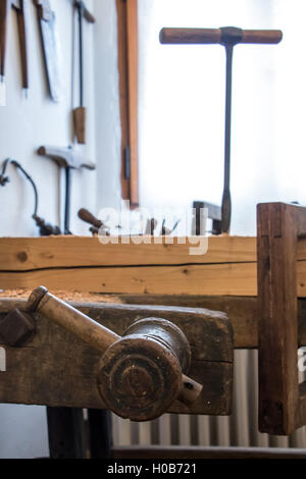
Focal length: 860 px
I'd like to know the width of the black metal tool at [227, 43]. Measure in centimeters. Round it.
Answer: Around 31 cm across.
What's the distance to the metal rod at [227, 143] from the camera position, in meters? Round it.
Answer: It's roughly 2.19 m from the lens.
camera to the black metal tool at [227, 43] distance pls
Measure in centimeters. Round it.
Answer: 224 cm from the camera.
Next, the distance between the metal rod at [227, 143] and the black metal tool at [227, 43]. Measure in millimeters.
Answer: 270 mm or so.
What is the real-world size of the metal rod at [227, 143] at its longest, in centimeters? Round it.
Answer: Maybe 48 cm.
